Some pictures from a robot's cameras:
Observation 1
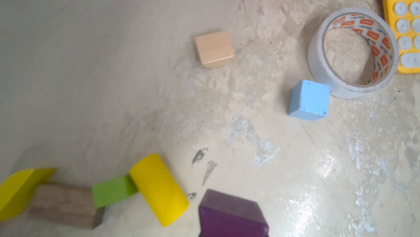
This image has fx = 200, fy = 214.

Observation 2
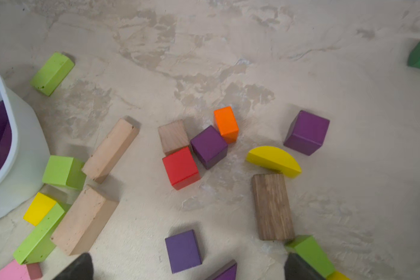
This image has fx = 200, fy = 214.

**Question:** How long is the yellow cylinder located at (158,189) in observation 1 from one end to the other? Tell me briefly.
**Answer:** I'd guess 5.7cm.

